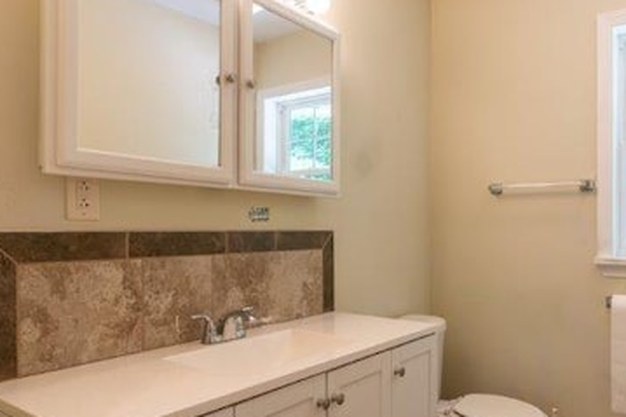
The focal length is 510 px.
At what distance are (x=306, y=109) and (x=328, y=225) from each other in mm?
504

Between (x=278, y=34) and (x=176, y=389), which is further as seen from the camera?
(x=278, y=34)

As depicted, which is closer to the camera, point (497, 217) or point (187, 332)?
point (187, 332)

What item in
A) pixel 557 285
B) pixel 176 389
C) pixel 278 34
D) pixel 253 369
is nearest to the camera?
pixel 176 389

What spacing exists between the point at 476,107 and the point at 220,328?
180 centimetres

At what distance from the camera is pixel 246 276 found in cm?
180

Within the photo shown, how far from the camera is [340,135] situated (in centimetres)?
222

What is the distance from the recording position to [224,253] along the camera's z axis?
5.69 ft

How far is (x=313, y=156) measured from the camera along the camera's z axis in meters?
1.99

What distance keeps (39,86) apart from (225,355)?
886 millimetres

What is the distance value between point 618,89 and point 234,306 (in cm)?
199

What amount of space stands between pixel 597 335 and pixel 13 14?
8.15 feet

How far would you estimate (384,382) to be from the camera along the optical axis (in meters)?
1.58

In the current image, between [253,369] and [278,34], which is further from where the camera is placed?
[278,34]

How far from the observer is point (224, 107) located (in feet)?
5.43

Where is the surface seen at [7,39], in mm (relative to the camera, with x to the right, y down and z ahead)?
(-728, -404, 1307)

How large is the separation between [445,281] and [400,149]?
77 centimetres

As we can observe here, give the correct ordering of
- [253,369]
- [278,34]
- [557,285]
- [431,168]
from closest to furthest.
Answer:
[253,369]
[278,34]
[557,285]
[431,168]

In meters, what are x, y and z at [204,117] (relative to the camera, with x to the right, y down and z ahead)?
(-0.33, -0.28, 1.63)

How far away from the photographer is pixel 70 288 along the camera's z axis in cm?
135

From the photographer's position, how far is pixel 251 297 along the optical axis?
5.94 feet

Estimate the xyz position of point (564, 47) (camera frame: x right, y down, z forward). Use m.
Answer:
(1.21, -0.77, 2.40)

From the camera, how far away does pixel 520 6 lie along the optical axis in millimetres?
2543
